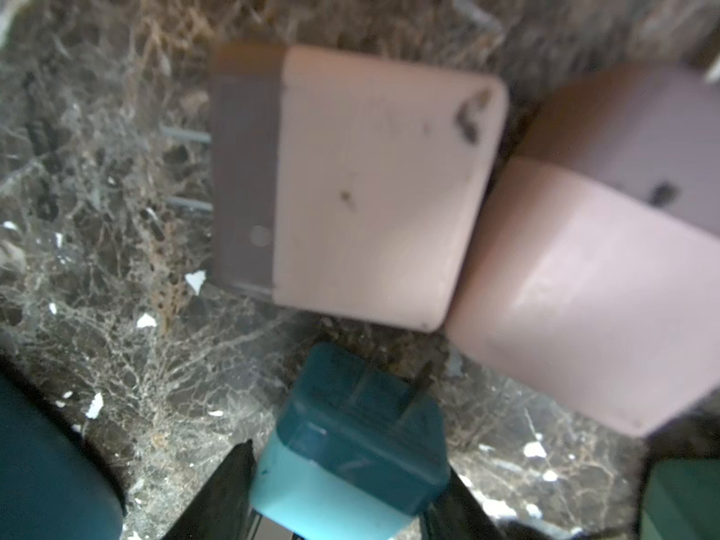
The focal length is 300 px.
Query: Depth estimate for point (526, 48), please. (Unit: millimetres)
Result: 60 millimetres
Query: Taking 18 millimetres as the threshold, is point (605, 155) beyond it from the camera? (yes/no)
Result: yes
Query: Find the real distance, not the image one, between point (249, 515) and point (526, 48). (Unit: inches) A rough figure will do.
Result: 5 inches
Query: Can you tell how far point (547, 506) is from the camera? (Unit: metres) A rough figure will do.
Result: 0.10 metres
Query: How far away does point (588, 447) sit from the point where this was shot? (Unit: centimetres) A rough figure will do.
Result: 9 centimetres
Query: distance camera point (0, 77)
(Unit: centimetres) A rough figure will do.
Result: 7 centimetres
